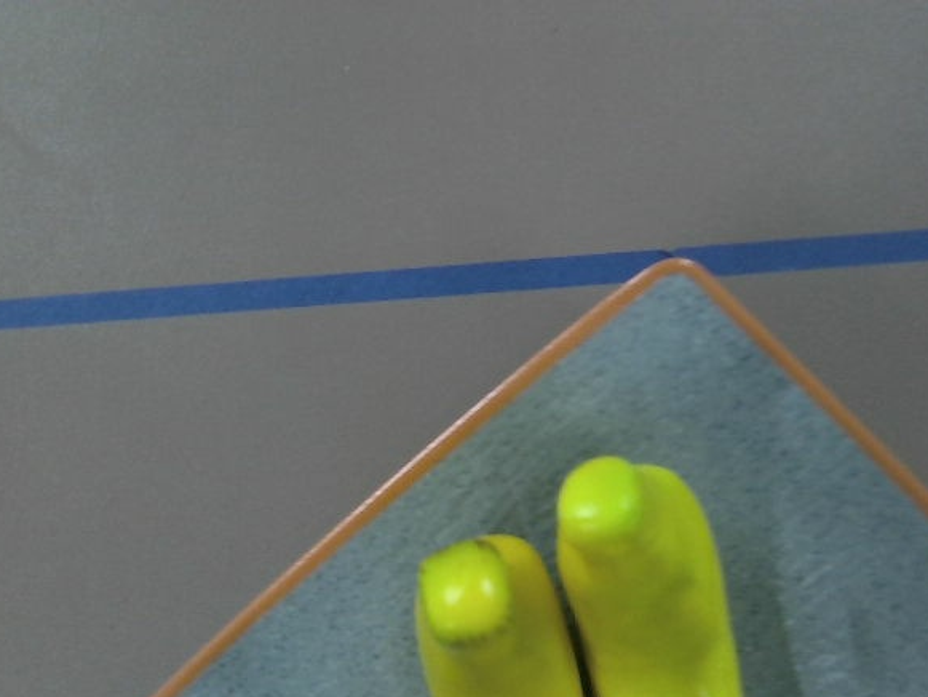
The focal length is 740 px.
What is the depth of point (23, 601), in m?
0.237
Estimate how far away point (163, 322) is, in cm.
24.4
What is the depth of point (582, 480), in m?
0.136
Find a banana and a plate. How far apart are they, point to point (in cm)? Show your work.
Banana: at (638, 552), depth: about 13.6 cm
Plate: at (864, 598), depth: about 17.4 cm
Offset in the image plane: about 6.4 cm
Depth offset = 17.4 - 13.6 = 3.8 cm
Straight-line distance = sqrt(offset in the image plane^2 + depth offset^2) = sqrt(6.4^2 + 3.8^2) = 7.4 cm
